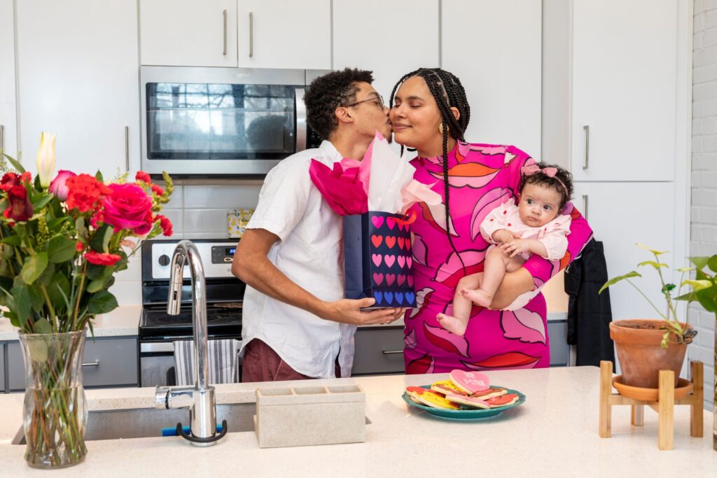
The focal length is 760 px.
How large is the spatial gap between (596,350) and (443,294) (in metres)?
1.18

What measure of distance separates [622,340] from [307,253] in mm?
901

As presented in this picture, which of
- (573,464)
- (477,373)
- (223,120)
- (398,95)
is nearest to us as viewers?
(573,464)

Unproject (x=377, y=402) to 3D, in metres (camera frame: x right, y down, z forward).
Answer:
(0.04, 0.34, 1.61)

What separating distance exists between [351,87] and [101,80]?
1326 millimetres

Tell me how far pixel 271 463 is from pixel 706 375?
2.63m

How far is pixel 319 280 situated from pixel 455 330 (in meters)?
0.38

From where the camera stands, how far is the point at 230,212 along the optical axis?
3414 mm

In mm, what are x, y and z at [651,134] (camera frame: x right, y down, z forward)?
(1238, -444, 3221)

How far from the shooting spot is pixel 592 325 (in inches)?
118

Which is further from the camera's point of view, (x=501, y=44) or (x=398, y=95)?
(x=501, y=44)

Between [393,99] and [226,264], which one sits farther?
[226,264]

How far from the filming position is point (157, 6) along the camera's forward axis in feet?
9.77

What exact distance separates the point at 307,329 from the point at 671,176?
197 centimetres

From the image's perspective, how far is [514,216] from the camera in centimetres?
211

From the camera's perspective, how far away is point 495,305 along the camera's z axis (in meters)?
2.04

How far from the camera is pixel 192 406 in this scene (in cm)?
133

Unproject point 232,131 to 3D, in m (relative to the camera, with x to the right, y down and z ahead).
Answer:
(-0.49, -0.42, 3.00)

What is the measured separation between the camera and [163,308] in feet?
10.4

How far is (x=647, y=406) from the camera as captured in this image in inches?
61.9

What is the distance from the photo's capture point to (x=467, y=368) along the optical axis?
206 cm

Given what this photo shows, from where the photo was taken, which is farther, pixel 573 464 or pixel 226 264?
pixel 226 264

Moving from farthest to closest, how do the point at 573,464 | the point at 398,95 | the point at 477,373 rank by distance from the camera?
the point at 398,95 → the point at 477,373 → the point at 573,464
